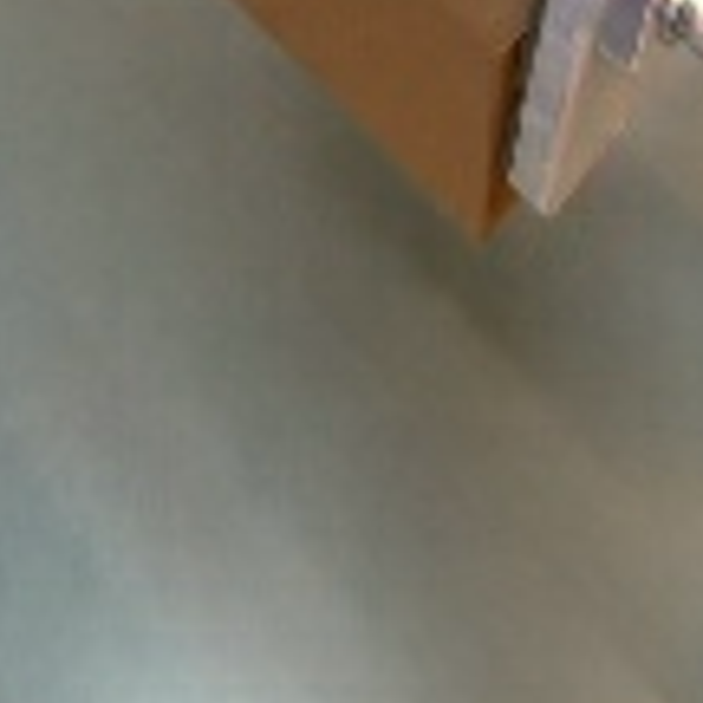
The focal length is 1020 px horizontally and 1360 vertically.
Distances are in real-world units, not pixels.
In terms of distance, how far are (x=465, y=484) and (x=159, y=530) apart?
57 millimetres

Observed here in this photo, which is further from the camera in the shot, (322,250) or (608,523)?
(322,250)

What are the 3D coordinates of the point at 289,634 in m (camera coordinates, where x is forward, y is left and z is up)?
(0.187, 0.011, -0.037)

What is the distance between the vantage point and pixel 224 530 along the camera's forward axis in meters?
0.19

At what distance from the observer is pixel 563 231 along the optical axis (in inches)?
8.45

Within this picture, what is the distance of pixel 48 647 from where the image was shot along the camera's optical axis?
0.611 ft

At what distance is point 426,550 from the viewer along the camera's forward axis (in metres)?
0.19

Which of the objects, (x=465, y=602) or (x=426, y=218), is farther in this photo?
(x=426, y=218)

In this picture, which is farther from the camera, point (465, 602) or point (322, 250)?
point (322, 250)

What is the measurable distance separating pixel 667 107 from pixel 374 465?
0.298 feet

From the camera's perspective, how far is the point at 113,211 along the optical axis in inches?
8.56

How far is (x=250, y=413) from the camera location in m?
0.20

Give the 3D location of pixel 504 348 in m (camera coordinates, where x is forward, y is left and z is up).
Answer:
(0.206, -0.030, 0.001)

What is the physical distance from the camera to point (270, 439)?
0.20m

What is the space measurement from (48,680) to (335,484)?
0.188 ft

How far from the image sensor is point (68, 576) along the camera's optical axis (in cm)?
19.1

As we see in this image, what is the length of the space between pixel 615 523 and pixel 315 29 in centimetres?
8.9

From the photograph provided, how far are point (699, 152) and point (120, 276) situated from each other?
0.13m

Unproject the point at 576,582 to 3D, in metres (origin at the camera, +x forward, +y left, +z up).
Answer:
(0.189, -0.040, -0.030)

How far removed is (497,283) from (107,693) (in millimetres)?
95

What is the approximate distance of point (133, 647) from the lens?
0.19 m
